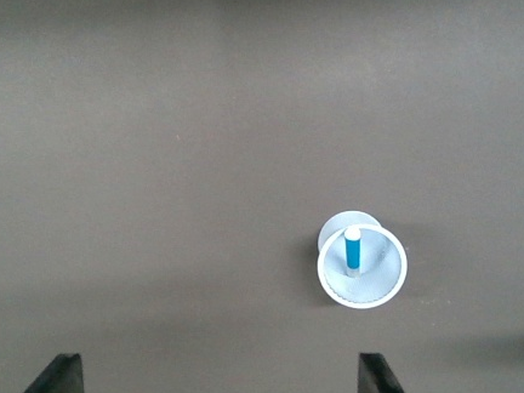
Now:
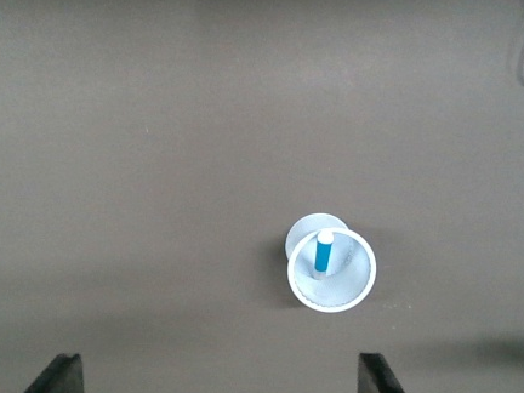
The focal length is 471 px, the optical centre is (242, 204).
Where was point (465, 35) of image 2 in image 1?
[491, 23]
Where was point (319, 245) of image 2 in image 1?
[347, 242]
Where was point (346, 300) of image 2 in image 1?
[378, 296]
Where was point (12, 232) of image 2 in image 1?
[59, 240]
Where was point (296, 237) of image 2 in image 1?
[326, 235]
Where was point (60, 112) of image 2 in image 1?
[97, 126]
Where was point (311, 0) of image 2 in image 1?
[330, 1]
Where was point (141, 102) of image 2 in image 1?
[171, 112]
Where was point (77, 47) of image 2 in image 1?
[109, 65]
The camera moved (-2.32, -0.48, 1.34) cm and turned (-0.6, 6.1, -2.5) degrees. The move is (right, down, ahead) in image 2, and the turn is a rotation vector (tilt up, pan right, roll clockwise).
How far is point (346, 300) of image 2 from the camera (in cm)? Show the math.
Match in image 1: (378, 296)
Lens distortion: small
Corrected for the turn = (378, 296) rotated by (0.6, -6.1, 2.5) degrees = (321, 293)
Shift in x = 321 - 346 = -25 px
Pixels from centre = 321 - 242 = 79 px
Depth = (focal length * move right - pixels from centre * move ahead) / shift = (471 * (-2.32) - 79 * 1.34) / (-25) = (-1092.72 - 105.86) / (-25) = -1198.58 / (-25) = 47.9 cm
